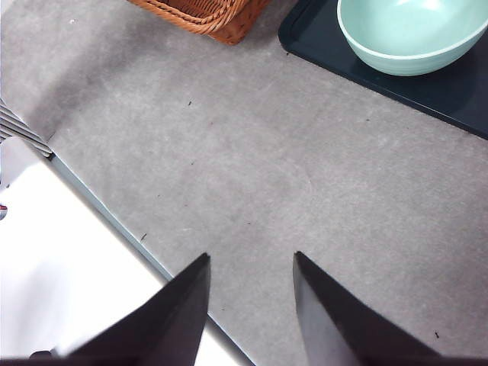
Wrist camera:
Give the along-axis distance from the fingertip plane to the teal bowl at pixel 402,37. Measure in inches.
9.6 in ahead.
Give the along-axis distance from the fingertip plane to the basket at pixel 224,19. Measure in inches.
10.3 in ahead.
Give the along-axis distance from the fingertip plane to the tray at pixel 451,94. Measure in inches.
7.6 in ahead.
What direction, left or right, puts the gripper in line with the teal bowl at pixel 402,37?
Pretty sure it's right.
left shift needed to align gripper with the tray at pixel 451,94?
No.
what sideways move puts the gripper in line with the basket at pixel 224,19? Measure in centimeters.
Just about 2.5 cm left.
